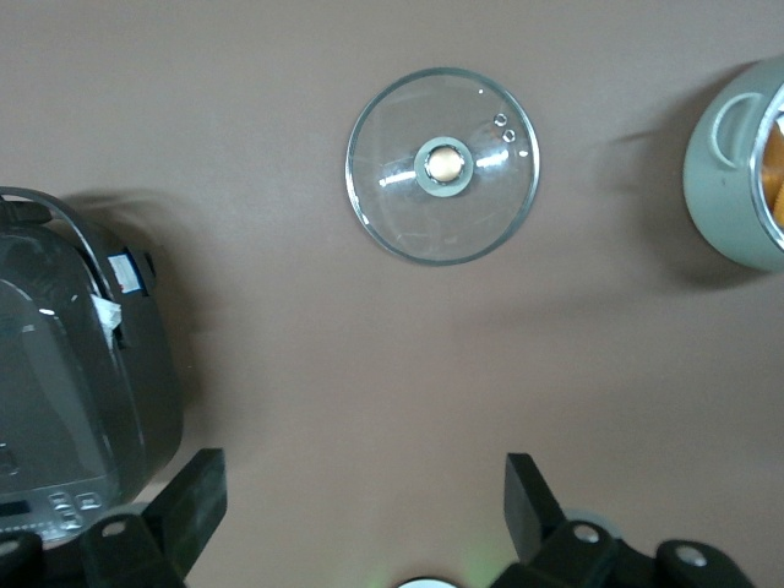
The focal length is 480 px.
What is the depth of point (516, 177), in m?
0.597
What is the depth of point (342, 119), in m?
0.591
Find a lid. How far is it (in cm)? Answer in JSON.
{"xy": [442, 164], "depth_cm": 55.0}
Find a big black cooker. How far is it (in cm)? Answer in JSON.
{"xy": [60, 355], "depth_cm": 46.5}
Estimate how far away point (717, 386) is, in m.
0.637
